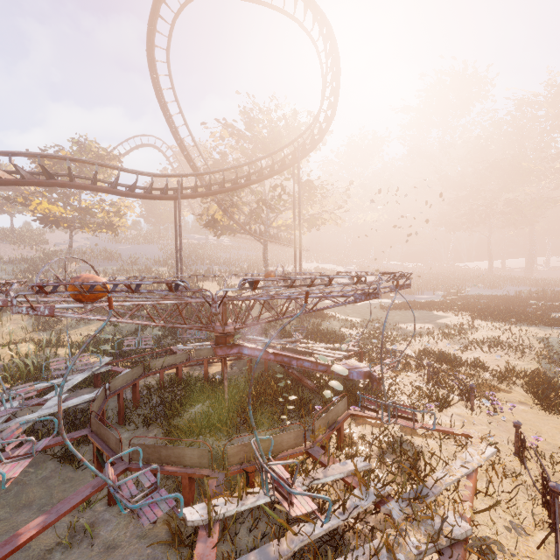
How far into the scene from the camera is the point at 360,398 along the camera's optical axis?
5797 mm

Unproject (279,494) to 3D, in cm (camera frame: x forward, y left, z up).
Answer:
(334, 1, -257)

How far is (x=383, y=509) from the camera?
397 cm

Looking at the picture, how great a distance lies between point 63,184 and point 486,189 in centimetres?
6375

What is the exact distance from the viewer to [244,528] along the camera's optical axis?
4.54m

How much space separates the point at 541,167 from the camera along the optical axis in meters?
45.0

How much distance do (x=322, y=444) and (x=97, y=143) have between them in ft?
121

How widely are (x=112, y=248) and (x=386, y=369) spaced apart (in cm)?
5748

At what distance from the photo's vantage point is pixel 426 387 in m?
9.68

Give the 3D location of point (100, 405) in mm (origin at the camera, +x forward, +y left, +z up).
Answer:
(7207, 4628, -3232)

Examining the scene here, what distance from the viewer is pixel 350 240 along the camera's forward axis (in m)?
61.8

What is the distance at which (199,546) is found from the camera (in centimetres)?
354

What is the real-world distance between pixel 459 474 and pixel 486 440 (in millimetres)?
2712

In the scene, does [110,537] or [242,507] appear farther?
[110,537]

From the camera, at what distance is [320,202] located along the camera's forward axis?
95.4 ft

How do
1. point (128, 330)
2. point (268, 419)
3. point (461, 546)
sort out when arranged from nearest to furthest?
1. point (461, 546)
2. point (268, 419)
3. point (128, 330)

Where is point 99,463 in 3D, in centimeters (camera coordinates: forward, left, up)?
(584, 377, -383)

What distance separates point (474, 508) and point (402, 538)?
7.81 feet

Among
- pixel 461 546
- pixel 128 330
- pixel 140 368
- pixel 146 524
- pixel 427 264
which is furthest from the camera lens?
pixel 427 264

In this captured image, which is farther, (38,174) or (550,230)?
(550,230)

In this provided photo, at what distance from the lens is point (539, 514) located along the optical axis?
15.0ft

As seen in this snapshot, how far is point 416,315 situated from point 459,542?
755 inches
